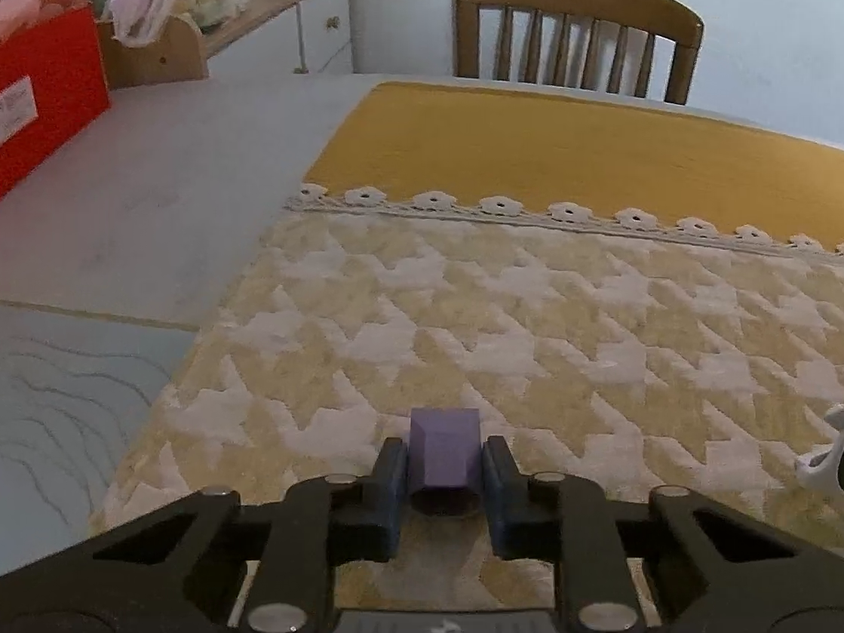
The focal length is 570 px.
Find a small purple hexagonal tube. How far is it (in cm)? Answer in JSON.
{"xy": [446, 435], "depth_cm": 14.8}
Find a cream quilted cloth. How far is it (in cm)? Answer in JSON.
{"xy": [630, 364], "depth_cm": 20.3}
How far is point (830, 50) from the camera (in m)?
0.873
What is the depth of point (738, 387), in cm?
19.3
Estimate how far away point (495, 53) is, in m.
0.991
